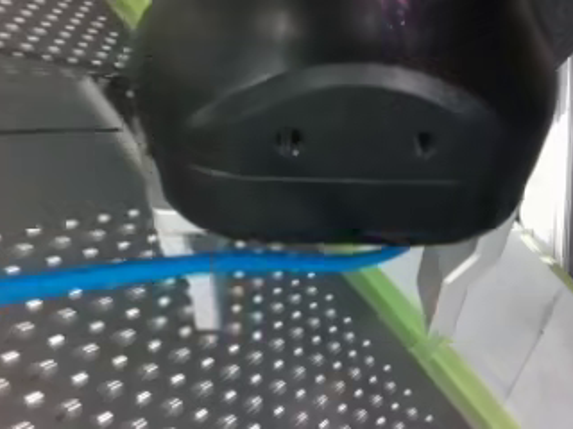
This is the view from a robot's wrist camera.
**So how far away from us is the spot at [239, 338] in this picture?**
279 millimeters

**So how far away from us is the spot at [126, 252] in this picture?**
277 millimeters

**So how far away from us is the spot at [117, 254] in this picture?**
273 millimeters

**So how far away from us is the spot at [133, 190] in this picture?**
308 millimeters

